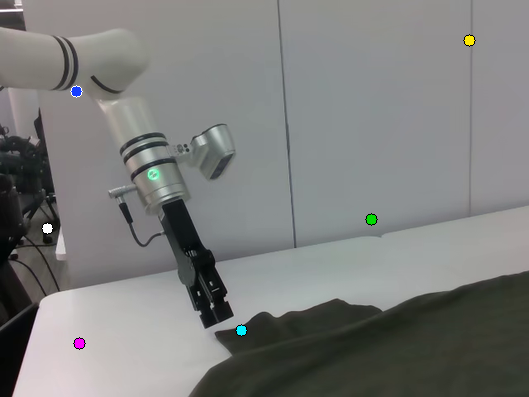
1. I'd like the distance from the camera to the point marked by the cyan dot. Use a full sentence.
The camera is separated from the point marked by the cyan dot by 618 millimeters.
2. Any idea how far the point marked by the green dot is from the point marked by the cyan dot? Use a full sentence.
The point marked by the cyan dot lies at a distance from the point marked by the green dot of about 468 millimeters.
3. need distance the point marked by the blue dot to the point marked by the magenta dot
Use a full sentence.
From the point marked by the blue dot to the point marked by the magenta dot it is 389 millimeters.
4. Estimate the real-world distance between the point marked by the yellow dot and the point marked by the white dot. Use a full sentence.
A straight line from the point marked by the yellow dot to the point marked by the white dot would be 3278 millimeters long.
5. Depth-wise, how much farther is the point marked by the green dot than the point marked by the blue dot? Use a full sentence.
Along the optical axis, the point marked by the green dot is offset behind the point marked by the blue dot by 210 millimeters.
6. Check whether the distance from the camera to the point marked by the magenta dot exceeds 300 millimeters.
Yes.
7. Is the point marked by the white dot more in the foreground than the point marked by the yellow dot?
No.
